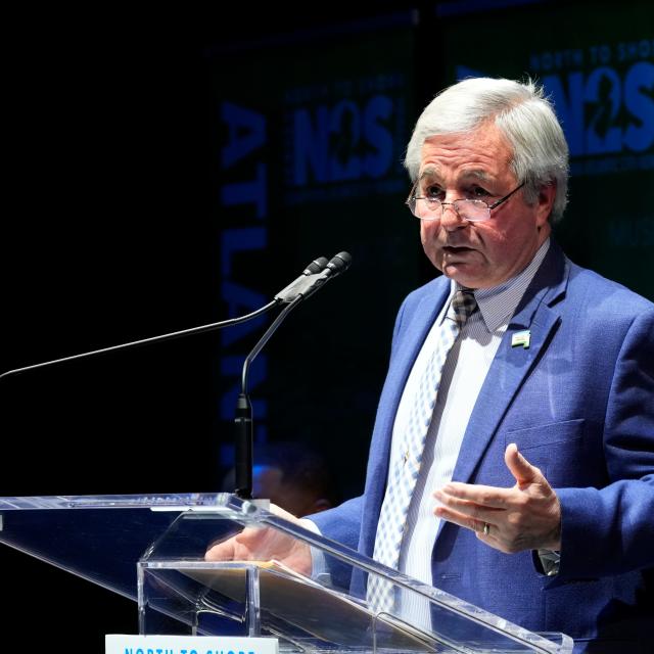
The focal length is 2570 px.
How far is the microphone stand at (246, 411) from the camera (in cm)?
370.3
